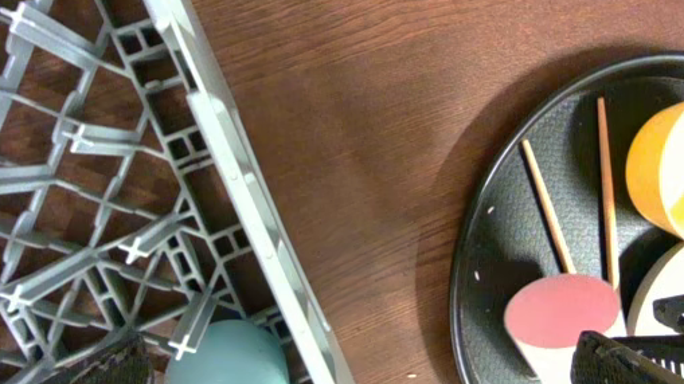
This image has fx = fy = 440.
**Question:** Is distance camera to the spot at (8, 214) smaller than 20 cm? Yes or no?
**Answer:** no

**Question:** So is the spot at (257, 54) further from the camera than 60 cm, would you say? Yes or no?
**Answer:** no

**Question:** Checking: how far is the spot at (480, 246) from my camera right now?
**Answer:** The spot at (480, 246) sits about 32.4 cm away.

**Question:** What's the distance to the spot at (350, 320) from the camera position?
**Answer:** Maybe 31.7 cm.

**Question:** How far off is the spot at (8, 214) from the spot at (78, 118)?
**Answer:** My estimate is 7.4 cm.

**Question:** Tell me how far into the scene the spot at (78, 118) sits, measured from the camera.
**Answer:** About 27.2 cm from the camera.

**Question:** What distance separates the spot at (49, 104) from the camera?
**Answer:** 27.7 cm, roughly.

